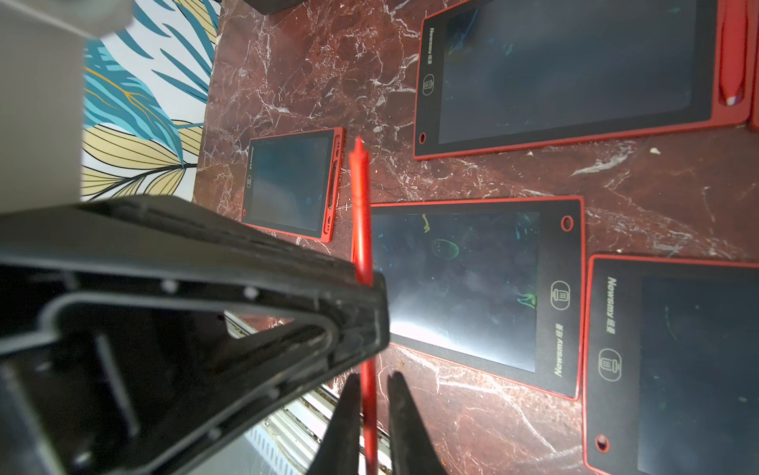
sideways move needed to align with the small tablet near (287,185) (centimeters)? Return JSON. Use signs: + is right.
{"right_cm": -13.3}
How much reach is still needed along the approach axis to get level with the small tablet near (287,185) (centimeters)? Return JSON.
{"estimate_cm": 33.1}
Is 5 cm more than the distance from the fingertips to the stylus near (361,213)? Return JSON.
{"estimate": false}
